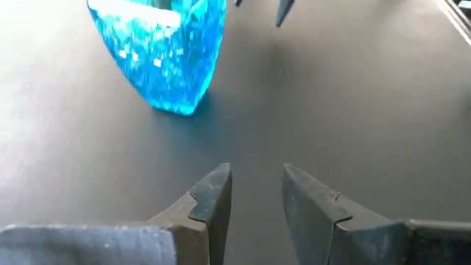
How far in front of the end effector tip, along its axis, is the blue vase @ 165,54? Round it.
around 0.06 meters

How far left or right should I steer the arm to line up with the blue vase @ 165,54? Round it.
0.05 meters left

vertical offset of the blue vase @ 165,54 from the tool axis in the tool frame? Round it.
0.05 meters up

